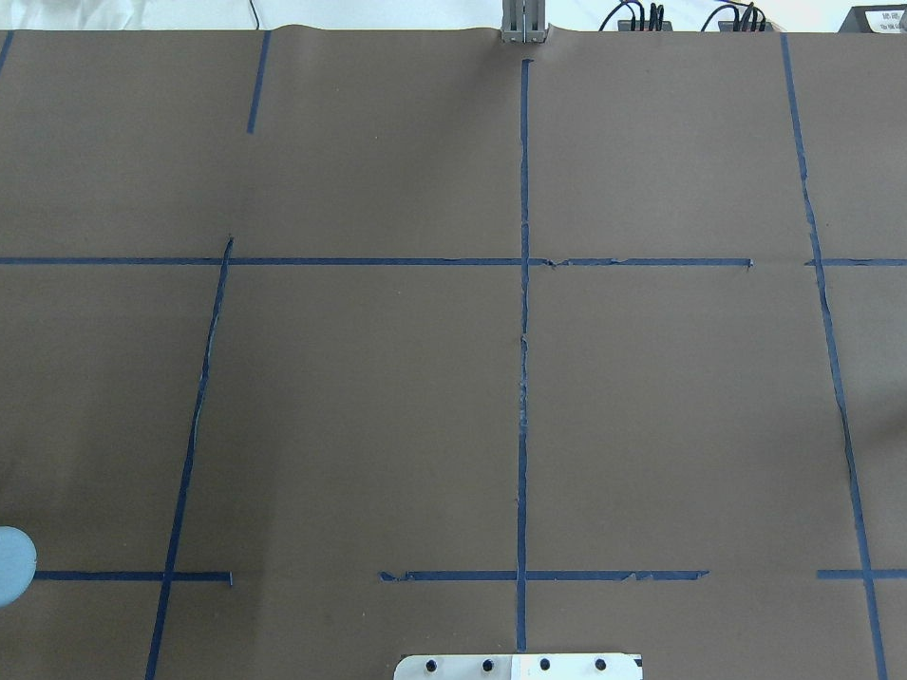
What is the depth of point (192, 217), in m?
0.923
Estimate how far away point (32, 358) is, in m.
0.847
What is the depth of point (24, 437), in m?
0.807
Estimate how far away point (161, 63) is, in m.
1.018
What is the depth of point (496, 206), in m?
0.931
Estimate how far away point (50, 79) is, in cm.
100.5
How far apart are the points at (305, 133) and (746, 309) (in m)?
0.677
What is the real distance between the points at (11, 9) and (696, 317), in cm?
127.1
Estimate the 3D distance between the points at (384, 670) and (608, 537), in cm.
28.4
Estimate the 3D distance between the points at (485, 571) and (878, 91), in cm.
89.1
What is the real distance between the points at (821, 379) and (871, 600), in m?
0.262
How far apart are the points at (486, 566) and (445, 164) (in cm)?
54.9
